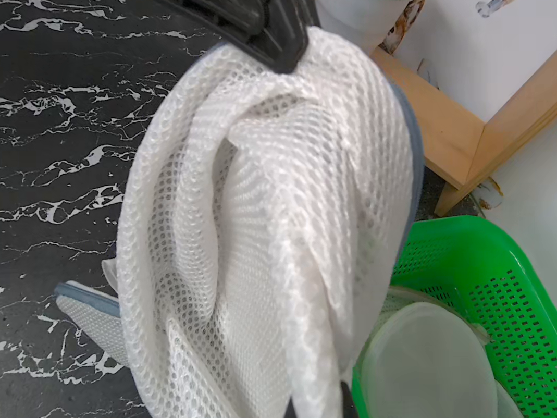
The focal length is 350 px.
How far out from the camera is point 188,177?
6.00 inches

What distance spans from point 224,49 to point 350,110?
0.06 meters

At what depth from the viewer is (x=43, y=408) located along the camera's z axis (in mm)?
329

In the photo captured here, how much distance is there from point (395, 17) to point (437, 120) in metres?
0.15

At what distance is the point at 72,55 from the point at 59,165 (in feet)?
0.56

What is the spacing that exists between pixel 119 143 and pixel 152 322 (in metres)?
0.33

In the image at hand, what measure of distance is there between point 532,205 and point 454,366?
0.914ft

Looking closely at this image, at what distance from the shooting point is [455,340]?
0.37m

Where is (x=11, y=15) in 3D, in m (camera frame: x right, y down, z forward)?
(-0.357, -0.246, 0.521)

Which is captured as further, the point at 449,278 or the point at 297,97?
the point at 449,278

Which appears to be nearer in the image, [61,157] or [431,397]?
[431,397]

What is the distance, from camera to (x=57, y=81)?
0.49 metres

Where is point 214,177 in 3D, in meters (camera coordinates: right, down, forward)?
(-0.026, -0.013, 0.154)

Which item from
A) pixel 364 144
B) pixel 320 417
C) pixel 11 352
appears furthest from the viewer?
pixel 11 352

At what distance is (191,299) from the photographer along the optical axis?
185 millimetres

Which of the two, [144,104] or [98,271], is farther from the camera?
[144,104]

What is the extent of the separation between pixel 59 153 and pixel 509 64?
61.7cm

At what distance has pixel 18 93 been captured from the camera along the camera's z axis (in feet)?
1.53

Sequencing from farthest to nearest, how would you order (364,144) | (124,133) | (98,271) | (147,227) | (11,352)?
1. (124,133)
2. (98,271)
3. (11,352)
4. (147,227)
5. (364,144)

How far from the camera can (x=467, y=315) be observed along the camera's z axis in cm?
43.9

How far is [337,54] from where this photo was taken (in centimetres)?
11.0

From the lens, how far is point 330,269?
0.09 m

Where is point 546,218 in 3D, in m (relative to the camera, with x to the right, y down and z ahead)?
(0.394, 0.013, 0.467)
